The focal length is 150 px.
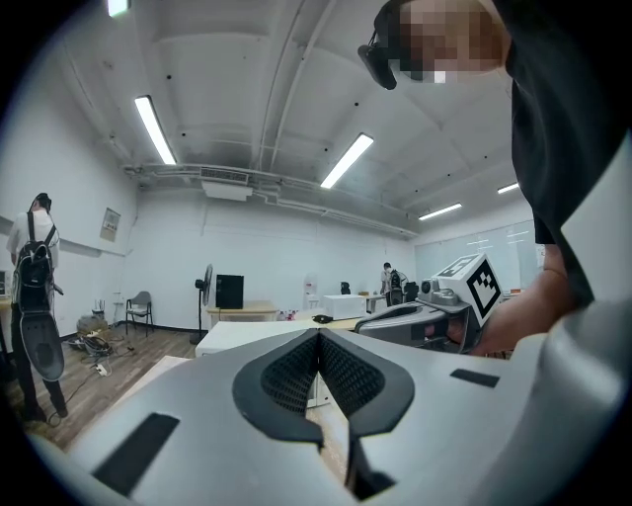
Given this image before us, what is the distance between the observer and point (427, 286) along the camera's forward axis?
7.45 inches

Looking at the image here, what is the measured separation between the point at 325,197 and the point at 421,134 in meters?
2.47

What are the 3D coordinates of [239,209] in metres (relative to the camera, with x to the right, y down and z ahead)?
(-1.660, -1.004, 3.004)

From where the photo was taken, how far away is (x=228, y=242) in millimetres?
2832

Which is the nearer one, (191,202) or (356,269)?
(191,202)

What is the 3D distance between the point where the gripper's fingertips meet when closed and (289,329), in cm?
48.5

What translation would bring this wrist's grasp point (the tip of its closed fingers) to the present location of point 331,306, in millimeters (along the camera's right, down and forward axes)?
(177, 540, 1520)

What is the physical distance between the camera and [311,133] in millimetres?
2166

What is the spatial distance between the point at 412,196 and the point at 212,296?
18.808 feet

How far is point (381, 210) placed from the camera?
4342mm

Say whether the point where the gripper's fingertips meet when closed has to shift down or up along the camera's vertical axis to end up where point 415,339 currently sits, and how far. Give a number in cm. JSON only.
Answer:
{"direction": "down", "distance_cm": 4.5}

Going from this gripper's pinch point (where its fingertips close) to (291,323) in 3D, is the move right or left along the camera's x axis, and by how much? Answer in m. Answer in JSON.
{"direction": "left", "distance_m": 0.108}

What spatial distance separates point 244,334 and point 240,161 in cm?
325.3

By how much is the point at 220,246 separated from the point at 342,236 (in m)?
2.88

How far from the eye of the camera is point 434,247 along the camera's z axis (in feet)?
13.14

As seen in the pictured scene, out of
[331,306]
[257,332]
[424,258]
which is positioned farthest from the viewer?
[424,258]

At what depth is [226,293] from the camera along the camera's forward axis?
1.87m

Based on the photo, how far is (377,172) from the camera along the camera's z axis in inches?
121.76

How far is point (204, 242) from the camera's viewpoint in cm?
263.9

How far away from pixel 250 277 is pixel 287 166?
2519 millimetres

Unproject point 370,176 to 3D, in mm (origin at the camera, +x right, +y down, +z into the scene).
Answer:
(1353, -1898, 3251)

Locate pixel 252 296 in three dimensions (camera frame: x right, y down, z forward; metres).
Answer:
(-1.286, 0.872, 2.871)

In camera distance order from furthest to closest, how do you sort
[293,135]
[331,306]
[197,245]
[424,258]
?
[424,258]
[197,245]
[293,135]
[331,306]

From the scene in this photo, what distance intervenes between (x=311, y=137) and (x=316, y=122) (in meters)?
0.34

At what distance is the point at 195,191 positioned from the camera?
8.664 feet

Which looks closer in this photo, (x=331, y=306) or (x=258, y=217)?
(x=331, y=306)

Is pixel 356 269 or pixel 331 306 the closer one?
pixel 331 306
